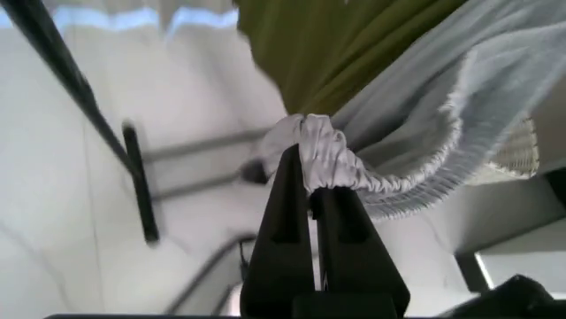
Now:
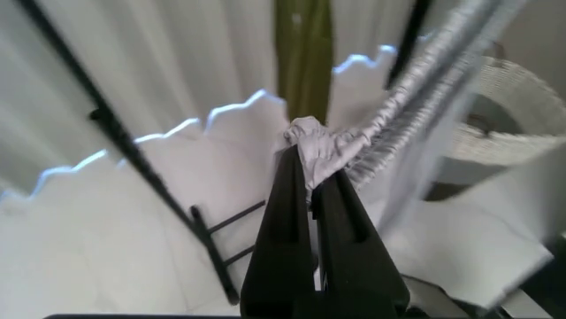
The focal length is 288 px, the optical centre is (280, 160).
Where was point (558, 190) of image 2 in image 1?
[483, 212]
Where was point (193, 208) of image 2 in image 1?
[127, 130]
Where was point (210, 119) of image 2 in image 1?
[173, 25]
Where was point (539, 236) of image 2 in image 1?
[455, 248]
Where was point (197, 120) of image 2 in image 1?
[157, 21]
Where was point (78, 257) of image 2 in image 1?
out of view
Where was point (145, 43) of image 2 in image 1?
out of view
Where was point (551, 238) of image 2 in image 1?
[462, 252]
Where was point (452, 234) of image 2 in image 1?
[386, 228]
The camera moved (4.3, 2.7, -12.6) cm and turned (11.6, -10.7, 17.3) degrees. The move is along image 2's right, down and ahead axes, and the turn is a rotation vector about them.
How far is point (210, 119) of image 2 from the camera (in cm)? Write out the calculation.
In image 1: (173, 25)
Lens distortion: small
Corrected for the turn = (173, 25) rotated by (-11.6, 10.7, -17.3) degrees = (212, 121)
Shift in x = 212 - 210 = 2 px, too small to triangulate
Depth ~ 144.0 cm
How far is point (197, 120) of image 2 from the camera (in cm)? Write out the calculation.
In image 1: (157, 21)
Lens distortion: small
Corrected for the turn = (157, 21) rotated by (-11.6, 10.7, -17.3) degrees = (198, 122)
Shift in y = 122 - 120 = 2 px, too small to triangulate
Depth ~ 138.0 cm
